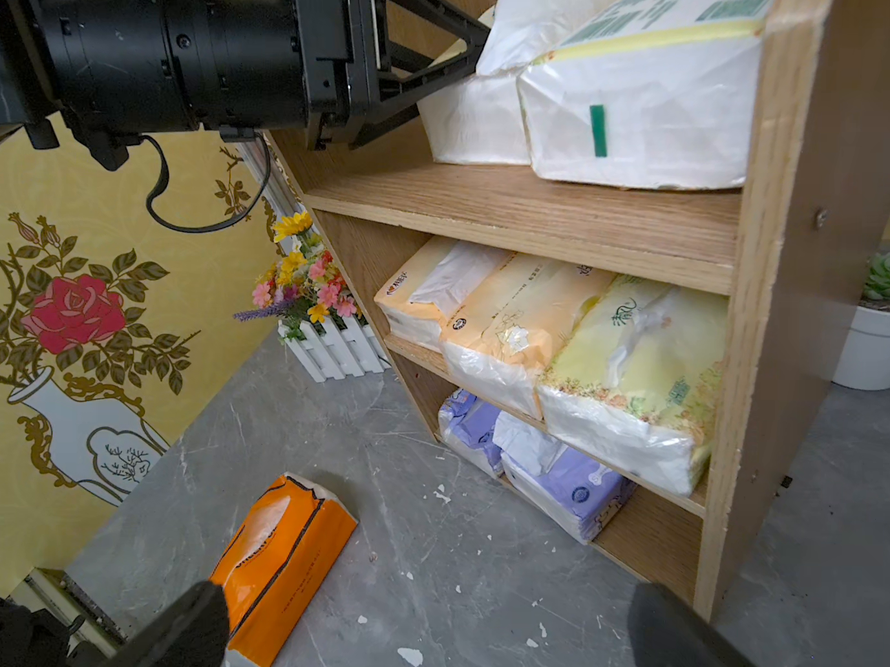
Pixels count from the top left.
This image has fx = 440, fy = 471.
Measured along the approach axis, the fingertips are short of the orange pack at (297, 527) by 25.8cm.
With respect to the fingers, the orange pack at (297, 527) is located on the left.
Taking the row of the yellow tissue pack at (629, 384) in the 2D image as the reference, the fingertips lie below it.
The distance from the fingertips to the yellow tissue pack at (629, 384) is 18.7cm.
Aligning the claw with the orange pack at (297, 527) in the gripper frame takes 12.7cm left and 25.3cm down.
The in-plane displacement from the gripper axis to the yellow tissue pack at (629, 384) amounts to 11.2cm right and 3.2cm down.
